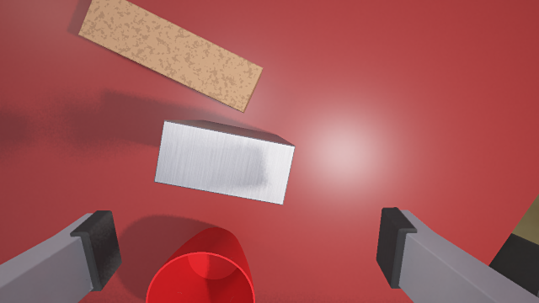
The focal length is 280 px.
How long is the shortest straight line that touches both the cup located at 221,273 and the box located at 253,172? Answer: 67 millimeters.
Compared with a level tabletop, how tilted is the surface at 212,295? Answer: 78 degrees.
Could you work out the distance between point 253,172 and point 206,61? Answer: 139 millimeters.
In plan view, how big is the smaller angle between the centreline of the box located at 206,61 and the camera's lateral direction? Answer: 25 degrees.
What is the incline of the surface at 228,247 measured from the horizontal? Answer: 83 degrees.
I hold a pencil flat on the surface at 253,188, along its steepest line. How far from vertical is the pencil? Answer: 90 degrees.
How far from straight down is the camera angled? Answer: 7 degrees.
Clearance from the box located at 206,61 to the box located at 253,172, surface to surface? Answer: 17 millimeters.
